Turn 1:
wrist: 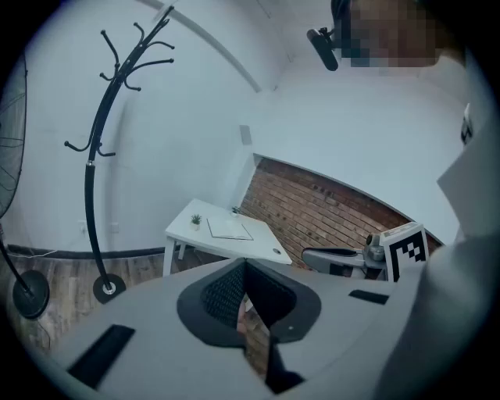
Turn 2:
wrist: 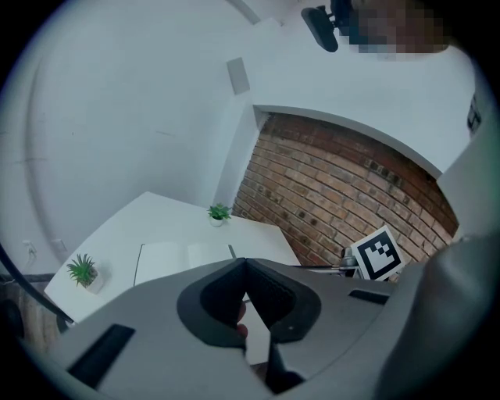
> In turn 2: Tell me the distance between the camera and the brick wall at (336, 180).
0.527 m.
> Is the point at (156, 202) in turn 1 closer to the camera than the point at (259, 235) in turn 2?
No.
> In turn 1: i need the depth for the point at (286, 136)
1.083 m.
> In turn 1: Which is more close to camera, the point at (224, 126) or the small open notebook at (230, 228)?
The small open notebook at (230, 228).
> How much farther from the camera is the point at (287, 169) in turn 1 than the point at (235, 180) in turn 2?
0.328 m.
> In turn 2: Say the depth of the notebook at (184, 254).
0.317 m.
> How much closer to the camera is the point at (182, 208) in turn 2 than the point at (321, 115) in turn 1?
0.351 m.
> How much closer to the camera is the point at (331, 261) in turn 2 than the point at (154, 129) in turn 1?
0.124 m.
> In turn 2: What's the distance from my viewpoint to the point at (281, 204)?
0.720 m.
